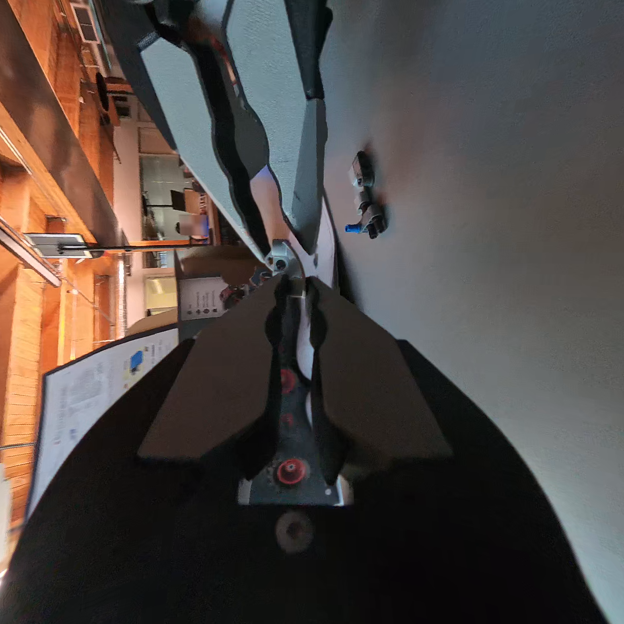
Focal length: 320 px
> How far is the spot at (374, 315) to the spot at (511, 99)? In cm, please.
13 cm
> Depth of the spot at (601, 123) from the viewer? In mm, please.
89 mm
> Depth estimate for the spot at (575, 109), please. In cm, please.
9 cm
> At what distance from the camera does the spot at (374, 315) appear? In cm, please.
22 cm
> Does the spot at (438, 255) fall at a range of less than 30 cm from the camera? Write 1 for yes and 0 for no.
1
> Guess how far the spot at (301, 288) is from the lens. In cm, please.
13 cm
